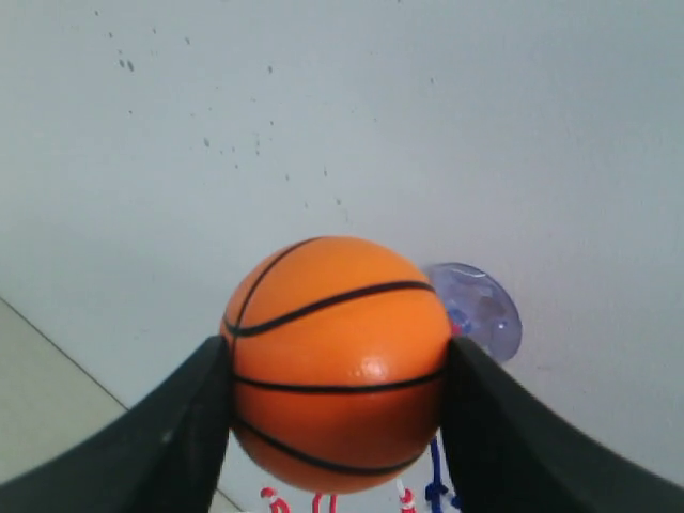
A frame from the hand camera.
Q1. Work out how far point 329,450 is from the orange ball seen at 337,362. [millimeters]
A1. 17 mm

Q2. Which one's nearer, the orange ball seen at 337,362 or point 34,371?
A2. the orange ball seen at 337,362

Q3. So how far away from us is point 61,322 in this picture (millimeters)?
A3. 553 mm

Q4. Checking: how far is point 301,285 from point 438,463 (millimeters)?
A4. 151 mm

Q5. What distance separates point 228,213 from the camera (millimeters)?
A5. 275 mm

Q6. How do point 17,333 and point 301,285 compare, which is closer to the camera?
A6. point 301,285

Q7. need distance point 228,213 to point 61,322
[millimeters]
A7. 376 mm

